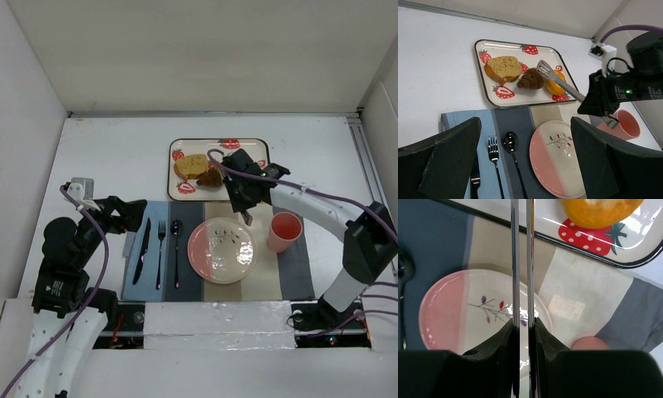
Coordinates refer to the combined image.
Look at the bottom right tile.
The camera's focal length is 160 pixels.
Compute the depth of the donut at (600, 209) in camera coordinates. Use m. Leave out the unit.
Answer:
0.166
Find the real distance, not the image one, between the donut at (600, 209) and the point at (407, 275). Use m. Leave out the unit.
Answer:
0.256
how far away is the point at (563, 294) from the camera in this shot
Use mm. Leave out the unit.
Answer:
234
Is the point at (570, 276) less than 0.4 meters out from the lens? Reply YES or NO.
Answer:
YES
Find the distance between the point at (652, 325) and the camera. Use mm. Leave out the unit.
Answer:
242
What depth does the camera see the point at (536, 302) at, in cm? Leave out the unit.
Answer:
23.4
